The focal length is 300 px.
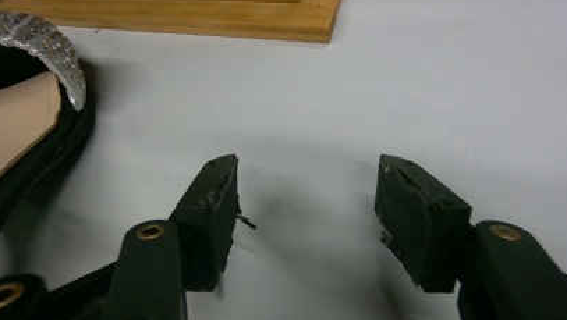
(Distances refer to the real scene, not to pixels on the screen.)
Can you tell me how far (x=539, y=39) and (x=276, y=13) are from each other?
12.8 cm

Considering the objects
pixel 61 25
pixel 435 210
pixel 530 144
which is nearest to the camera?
pixel 435 210

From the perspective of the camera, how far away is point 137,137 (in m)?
0.147

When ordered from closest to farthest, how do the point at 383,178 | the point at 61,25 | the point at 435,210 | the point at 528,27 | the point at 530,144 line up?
the point at 435,210 → the point at 383,178 → the point at 530,144 → the point at 528,27 → the point at 61,25

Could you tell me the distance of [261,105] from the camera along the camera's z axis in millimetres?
146

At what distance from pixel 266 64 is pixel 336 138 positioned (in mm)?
59

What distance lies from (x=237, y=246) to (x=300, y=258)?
0.078ft

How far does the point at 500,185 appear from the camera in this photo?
0.110m

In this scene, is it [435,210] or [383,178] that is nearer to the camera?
[435,210]

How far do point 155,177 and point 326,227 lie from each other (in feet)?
0.256

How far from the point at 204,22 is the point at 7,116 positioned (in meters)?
0.108

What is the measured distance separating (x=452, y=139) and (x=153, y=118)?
13.7cm

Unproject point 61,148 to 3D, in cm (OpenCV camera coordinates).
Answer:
(-9.7, -0.5, 13.1)

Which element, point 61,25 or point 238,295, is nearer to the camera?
point 238,295

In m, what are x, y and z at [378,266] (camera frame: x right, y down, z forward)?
(0.032, 0.036, 0.103)

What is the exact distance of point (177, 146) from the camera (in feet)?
0.461

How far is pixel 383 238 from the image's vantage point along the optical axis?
0.349 feet

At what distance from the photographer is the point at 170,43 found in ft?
0.590

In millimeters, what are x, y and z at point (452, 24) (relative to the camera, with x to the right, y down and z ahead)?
(86, -70, 154)

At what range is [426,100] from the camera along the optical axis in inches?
5.25

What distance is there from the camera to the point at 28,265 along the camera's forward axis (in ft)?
0.399

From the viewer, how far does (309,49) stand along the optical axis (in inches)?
6.31

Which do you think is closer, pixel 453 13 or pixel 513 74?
pixel 513 74
